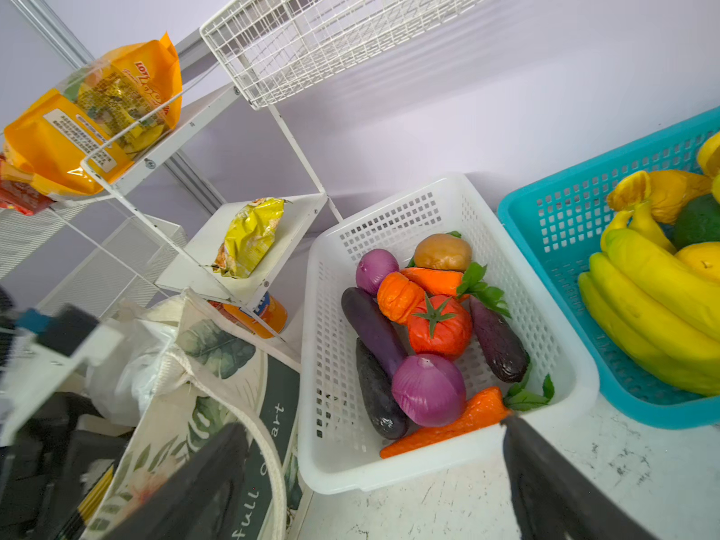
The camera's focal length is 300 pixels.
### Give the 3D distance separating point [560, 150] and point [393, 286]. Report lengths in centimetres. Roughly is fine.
30cm

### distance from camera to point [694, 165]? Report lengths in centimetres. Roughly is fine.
Maybe 33cm.

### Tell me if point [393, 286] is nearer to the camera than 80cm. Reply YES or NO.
YES

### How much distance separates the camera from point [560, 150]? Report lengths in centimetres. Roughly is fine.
It's roughly 42cm from the lens.

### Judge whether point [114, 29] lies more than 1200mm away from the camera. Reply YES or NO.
NO

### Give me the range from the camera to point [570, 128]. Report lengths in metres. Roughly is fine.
Around 0.39m.

